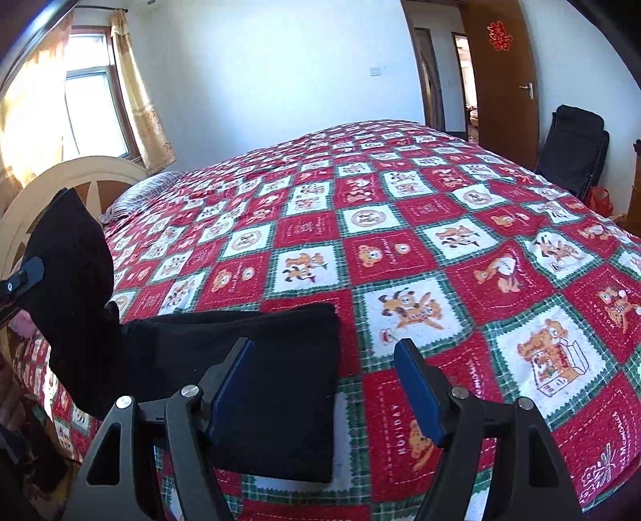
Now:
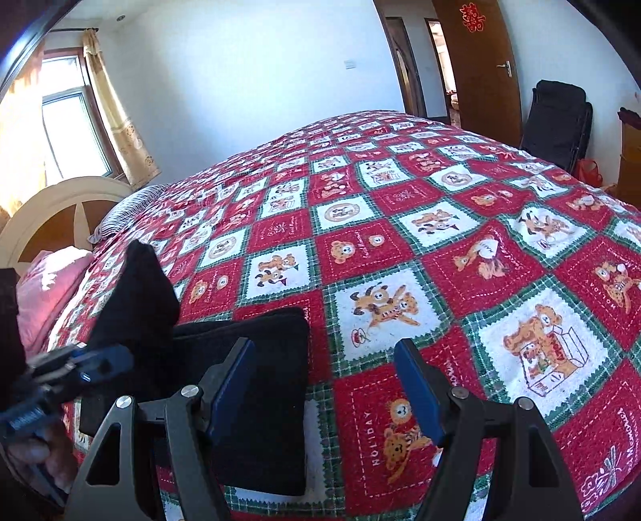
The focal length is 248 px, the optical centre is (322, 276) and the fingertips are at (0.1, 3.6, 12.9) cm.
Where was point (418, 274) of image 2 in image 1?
[442, 283]
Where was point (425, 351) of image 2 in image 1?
[449, 352]
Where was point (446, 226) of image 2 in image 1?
[467, 241]
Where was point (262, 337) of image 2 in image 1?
[289, 331]
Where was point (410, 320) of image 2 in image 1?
[435, 324]
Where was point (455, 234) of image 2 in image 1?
[476, 250]
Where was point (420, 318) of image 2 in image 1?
[444, 323]
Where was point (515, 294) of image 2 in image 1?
[528, 308]
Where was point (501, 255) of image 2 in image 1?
[517, 273]
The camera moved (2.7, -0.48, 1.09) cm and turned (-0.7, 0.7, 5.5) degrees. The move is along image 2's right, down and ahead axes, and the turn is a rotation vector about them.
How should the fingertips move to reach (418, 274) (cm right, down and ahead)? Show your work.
In image 1: (442, 283)
Lens distortion: too large to triangulate
Depth by eye ≈ 20.7 cm
Right of the camera ≈ 8.5 cm
Down from the camera ≈ -0.2 cm
Offset = (right, down, depth) - fingertips = (8.5, -0.2, 20.7) - (0.1, 3.6, 12.9) = (8.4, -3.8, 7.8) cm
Is that point where the fingertips would close? no
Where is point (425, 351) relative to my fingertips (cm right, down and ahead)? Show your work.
In image 1: (449, 352)
Lens distortion: too large to triangulate
Depth by eye ≈ 14.8 cm
Right of the camera ≈ 6.8 cm
Down from the camera ≈ 5.0 cm
Offset = (right, down, depth) - fingertips = (6.8, 5.0, 14.8) - (0.1, 3.6, 12.9) = (6.7, 1.4, 1.9) cm
Is that point where the fingertips would close? no
